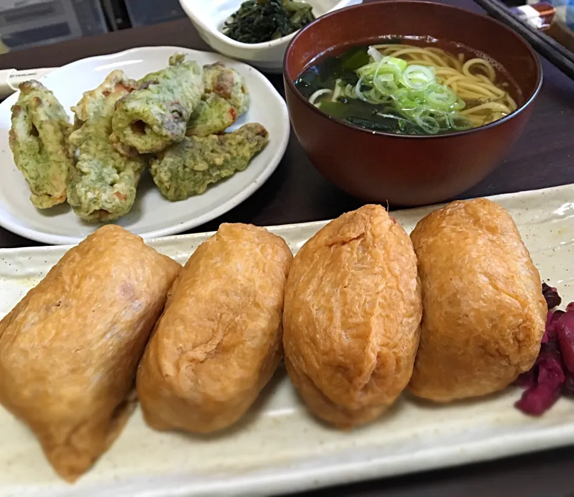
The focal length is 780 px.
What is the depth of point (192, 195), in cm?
37.1
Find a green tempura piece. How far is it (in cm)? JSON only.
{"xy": [101, 158], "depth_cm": 36.4}
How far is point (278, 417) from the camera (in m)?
0.287
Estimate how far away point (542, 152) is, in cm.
38.5
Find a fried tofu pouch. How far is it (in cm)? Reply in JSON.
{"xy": [353, 316], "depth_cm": 26.6}
